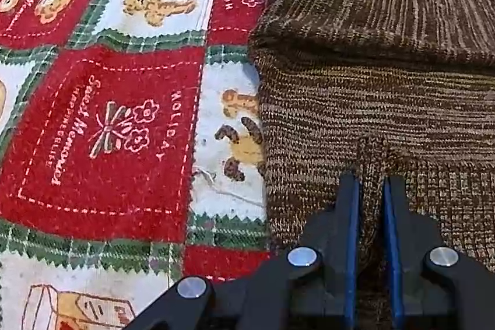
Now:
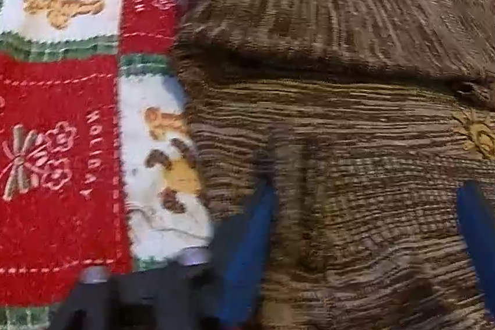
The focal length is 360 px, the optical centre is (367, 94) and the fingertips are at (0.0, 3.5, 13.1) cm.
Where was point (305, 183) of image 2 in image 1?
[363, 163]
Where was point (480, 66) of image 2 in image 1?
out of view
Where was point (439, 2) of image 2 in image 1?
out of view
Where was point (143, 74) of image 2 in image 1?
[226, 62]
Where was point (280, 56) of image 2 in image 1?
[351, 44]
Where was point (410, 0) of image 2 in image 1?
out of view
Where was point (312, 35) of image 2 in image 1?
[390, 25]
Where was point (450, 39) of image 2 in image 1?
out of view
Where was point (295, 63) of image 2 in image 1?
[367, 51]
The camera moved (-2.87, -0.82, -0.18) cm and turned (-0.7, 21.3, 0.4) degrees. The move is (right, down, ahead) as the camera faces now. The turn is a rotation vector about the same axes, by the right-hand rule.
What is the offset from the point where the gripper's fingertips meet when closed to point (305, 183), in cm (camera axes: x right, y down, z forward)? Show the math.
Match in image 1: (363, 163)
Lens distortion: small
Corrected for the turn = (363, 163) rotated by (0.7, -21.3, -0.4) degrees = (223, 164)
Parallax in x = 223 - 305 = -82 px
Pixels from centre = 223 - 367 = -144 px
Depth = (focal length * move right - pixels from centre * move ahead) / parallax = (360 * (-2.87) - (-144) * (-0.18)) / (-82) = (-1033.2 - 25.92) / (-82) = -1059.12 / (-82) = 12.9 cm
Right of the camera = (x - centre x) * depth / focal length = (305 - 367) * 12.9 / 360 = -2.2 cm
Down from the camera = (y - centre y) * depth / focal length = (183 - 94) * 12.9 / 360 = 3.2 cm
Offset = (right, down, depth) - fingertips = (-2.2, 3.2, 12.9) - (0.0, 3.5, 13.1) = (-2.2, -0.3, -0.2) cm
Between the fingers? maybe
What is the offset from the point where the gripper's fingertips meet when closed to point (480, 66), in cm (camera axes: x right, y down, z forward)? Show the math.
Match in image 1: out of view, so can't triangulate
Depth by eye: about 25.1 cm
Right of the camera: about 8.2 cm
Down from the camera: about -2.0 cm
Offset = (right, down, depth) - fingertips = (8.2, -2.0, 25.1) - (0.0, 3.5, 13.1) = (8.2, -5.5, 12.0) cm
Between the fingers? no
